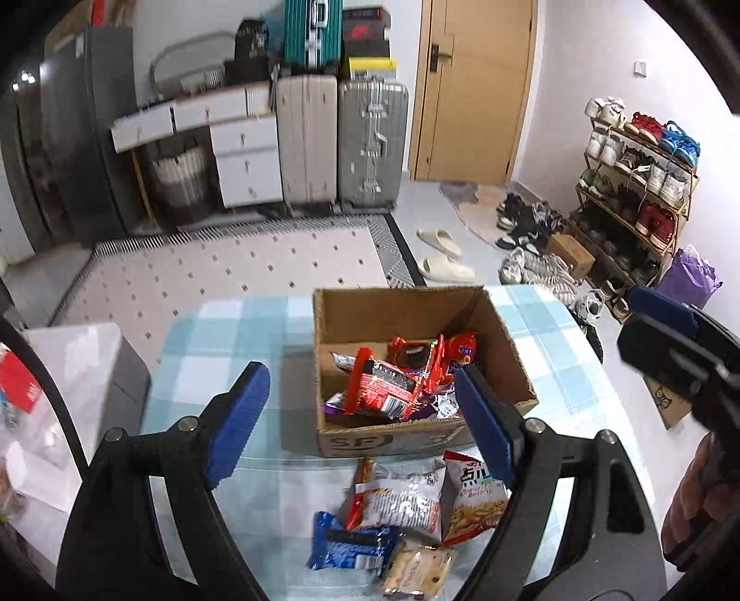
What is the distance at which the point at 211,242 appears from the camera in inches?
65.82

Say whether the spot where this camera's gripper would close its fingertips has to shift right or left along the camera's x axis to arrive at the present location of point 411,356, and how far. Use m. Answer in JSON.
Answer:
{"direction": "right", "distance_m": 0.063}

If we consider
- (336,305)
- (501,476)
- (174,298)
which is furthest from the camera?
(174,298)

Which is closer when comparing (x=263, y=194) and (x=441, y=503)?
(x=441, y=503)

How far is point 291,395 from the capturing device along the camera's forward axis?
36.6 centimetres

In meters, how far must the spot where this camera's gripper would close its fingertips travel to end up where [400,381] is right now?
0.185

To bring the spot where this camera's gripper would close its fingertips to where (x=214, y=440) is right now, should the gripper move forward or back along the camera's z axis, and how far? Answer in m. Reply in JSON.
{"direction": "back", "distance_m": 0.067}

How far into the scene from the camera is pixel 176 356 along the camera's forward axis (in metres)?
0.388

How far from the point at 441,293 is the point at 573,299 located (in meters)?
1.546

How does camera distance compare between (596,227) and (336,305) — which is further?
(596,227)

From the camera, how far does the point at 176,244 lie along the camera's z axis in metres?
1.657

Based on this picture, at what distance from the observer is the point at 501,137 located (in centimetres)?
233.9

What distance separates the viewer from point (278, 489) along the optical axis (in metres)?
0.268

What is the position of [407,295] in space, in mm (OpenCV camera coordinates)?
(56, 3, 371)

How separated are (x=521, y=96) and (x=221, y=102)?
8.728ft

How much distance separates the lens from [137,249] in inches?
63.86

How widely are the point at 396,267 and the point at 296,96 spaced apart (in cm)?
117.0

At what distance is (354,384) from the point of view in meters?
0.287

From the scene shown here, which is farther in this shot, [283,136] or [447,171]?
[447,171]

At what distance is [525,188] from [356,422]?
325.9cm

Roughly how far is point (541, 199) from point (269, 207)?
2.624m

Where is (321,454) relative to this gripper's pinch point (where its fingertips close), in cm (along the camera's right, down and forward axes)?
(-5.3, 16.2, 17.6)

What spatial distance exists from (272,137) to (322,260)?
83.6cm

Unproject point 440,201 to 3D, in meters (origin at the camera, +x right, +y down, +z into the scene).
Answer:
(0.630, -0.762, 2.242)

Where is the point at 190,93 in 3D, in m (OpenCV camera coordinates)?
(-1.212, -1.393, 1.337)

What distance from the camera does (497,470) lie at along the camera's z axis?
0.215 ft

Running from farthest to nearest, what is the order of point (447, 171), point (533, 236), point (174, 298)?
point (447, 171) > point (533, 236) > point (174, 298)
